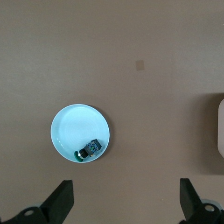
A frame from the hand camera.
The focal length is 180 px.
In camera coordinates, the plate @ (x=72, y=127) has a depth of 57.1cm.
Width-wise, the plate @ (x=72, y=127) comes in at 18.4cm.
